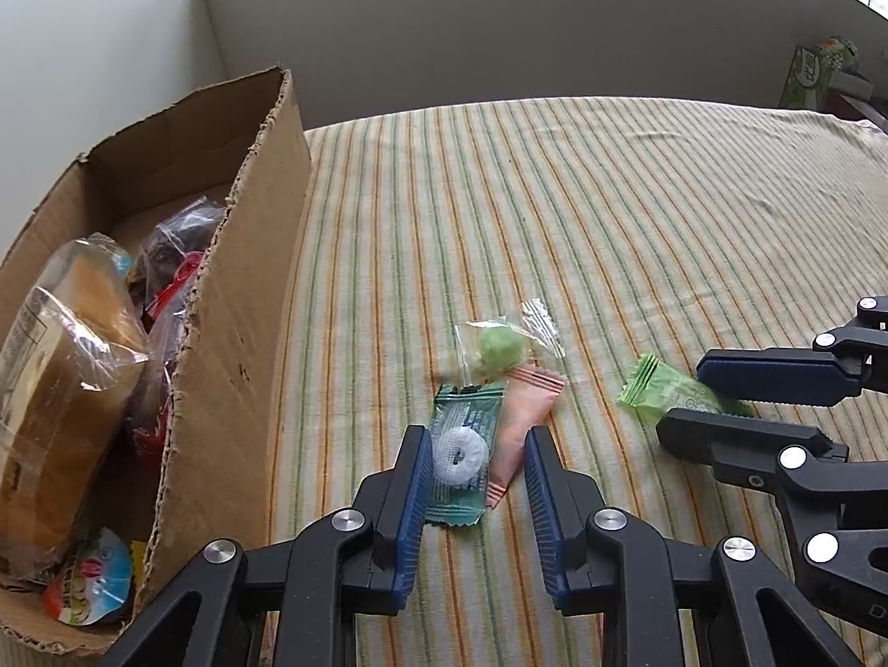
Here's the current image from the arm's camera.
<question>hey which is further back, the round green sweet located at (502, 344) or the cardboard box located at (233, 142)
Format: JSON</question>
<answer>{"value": "cardboard box"}</answer>
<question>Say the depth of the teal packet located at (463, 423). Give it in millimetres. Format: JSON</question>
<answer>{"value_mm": 129}</answer>
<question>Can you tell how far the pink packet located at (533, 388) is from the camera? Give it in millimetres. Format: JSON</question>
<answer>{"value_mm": 138}</answer>
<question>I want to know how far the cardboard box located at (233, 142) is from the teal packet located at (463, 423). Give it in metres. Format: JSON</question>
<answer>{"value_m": 0.211}</answer>
